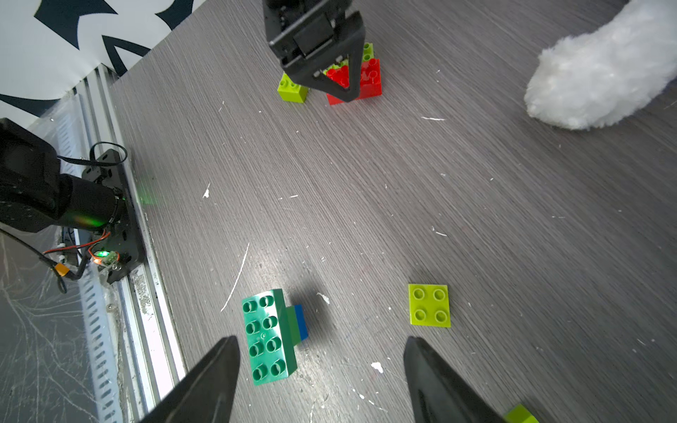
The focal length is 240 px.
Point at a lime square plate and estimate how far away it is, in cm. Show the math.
Position in the image: (429, 305)
Opposite edges: (409, 305), (449, 305)
Size in the image = 449 - 409 = 40 px
True size ≈ 3.2 cm
Distance = focal length · true size / size in the image = 240 · 3.2 / 40 = 19.2 cm
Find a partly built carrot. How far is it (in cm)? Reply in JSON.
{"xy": [270, 337], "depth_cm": 19.3}
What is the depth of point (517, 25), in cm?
25.6
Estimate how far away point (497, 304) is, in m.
0.203
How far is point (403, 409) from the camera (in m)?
0.205
